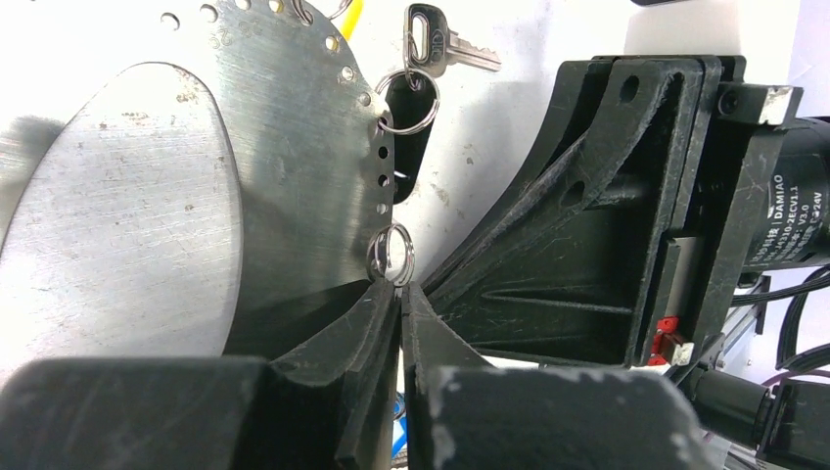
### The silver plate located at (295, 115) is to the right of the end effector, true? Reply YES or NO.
NO

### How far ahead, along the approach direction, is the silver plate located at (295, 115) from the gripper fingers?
2.8 cm.

